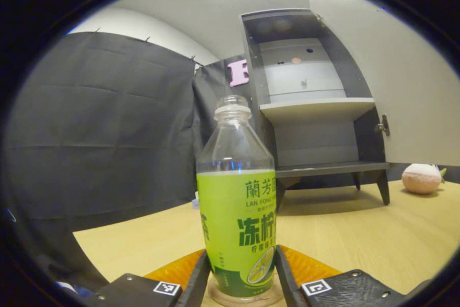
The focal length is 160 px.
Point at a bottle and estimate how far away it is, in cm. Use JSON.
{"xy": [237, 218], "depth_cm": 9.7}
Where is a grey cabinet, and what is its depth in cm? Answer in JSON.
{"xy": [316, 106], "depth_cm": 37.4}
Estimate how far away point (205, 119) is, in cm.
110.0
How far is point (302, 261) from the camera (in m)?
0.098
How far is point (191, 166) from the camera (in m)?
1.019
